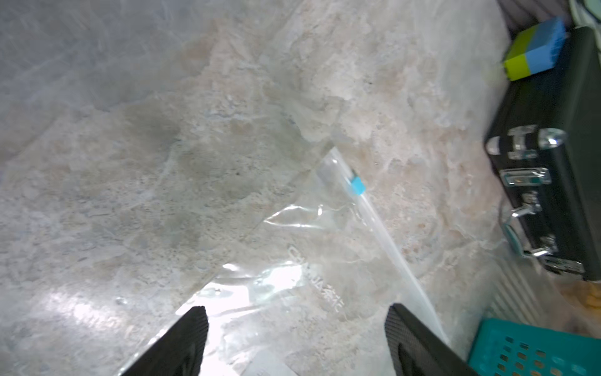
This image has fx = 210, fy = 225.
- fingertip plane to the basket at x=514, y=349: 3 in.
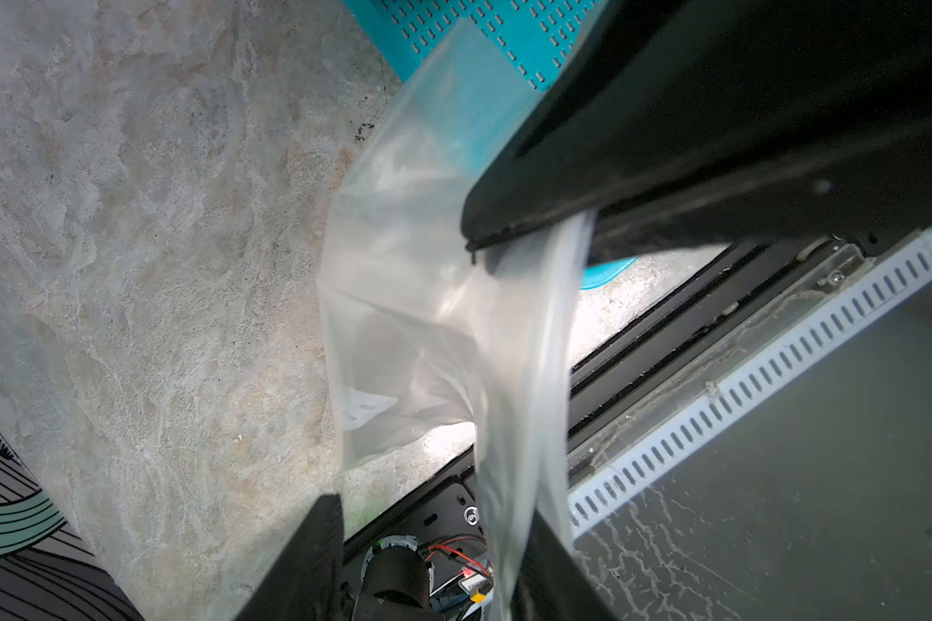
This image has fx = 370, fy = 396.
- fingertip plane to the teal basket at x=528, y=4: 14 in.
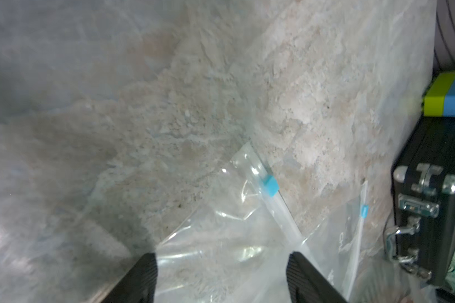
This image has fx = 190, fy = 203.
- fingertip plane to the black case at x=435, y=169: 5 in.
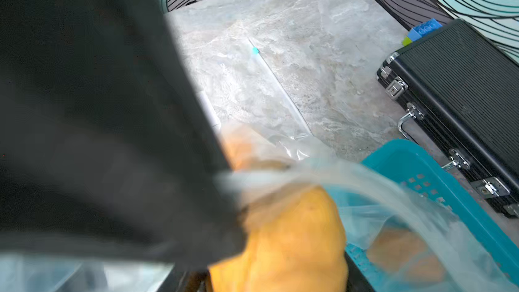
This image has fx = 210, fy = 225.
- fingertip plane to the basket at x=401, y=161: 7 in.
